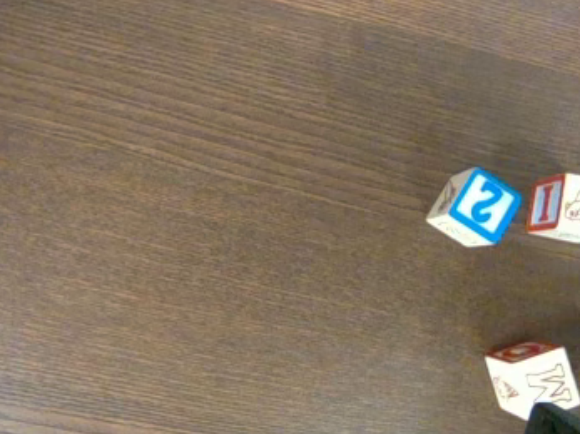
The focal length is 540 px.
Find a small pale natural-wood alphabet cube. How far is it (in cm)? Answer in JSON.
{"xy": [530, 371], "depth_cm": 27.1}
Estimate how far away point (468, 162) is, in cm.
30.7
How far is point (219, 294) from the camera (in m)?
0.294
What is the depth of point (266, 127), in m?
0.301
